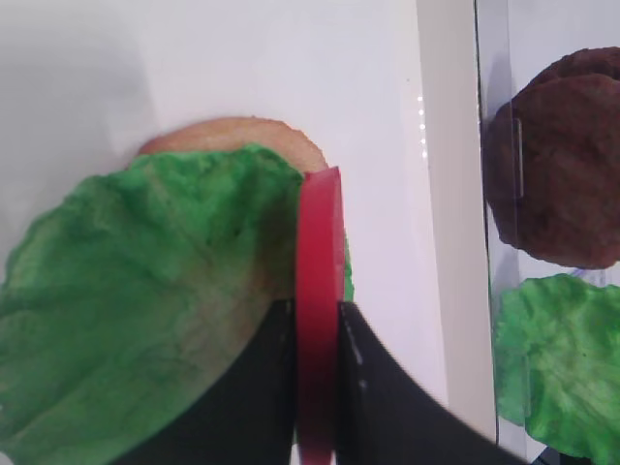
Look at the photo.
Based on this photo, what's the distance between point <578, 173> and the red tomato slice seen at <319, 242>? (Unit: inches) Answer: 6.9 inches.
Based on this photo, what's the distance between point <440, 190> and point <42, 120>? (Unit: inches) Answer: 7.2 inches.
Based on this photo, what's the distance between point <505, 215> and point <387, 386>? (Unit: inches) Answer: 8.2 inches.
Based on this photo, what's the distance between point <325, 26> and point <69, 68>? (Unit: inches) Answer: 3.7 inches.
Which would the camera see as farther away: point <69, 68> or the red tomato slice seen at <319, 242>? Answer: Point <69, 68>.
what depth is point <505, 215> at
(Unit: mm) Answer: 262 millimeters.
